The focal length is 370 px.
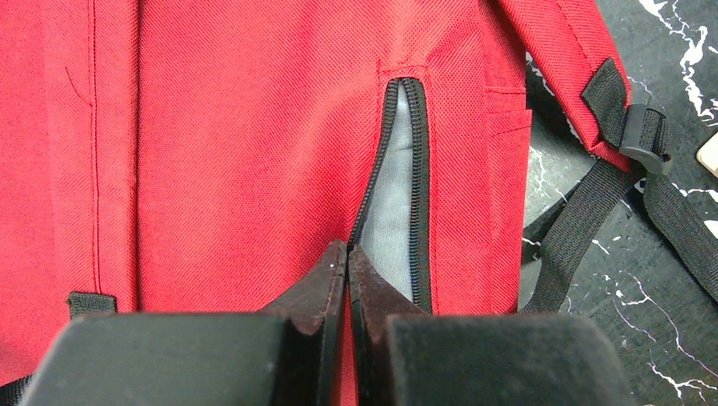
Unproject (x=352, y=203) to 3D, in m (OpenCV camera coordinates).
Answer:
(0.000, -0.001, 0.155)

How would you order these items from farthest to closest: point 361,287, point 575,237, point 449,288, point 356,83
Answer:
point 575,237 → point 449,288 → point 356,83 → point 361,287

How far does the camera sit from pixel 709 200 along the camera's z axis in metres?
0.22

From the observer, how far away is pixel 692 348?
0.760 ft

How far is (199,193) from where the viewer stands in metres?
0.17

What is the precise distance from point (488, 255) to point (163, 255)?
0.15m

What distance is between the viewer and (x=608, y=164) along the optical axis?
0.22m

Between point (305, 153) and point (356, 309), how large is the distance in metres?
0.09

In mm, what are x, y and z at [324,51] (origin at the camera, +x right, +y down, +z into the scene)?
(-11, -62, 147)

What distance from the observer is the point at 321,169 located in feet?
0.50

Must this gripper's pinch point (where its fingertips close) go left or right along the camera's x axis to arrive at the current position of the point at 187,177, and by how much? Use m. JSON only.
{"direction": "left", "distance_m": 0.073}

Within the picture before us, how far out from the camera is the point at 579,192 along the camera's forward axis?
0.22 metres

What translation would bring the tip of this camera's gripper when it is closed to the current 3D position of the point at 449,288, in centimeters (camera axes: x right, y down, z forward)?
(4.6, 1.9, 1.5)

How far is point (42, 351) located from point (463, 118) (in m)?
0.24

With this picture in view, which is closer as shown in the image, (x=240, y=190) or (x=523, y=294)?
(x=240, y=190)

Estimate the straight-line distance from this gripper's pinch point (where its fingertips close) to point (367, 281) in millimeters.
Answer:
51

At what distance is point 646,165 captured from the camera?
0.617ft

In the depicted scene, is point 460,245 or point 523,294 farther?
point 523,294

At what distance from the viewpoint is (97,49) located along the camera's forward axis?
6.23 inches

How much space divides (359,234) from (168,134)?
98 mm

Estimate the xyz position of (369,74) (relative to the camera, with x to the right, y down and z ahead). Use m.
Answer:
(0.007, -0.052, 0.143)

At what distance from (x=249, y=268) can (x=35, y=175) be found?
4.55 inches

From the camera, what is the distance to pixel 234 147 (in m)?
0.16

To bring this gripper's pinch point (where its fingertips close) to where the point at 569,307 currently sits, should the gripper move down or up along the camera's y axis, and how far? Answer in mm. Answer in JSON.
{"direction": "down", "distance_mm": 48}

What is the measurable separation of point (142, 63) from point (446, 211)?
0.15m

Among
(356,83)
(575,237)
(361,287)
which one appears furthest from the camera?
(575,237)

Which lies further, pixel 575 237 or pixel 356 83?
pixel 575 237
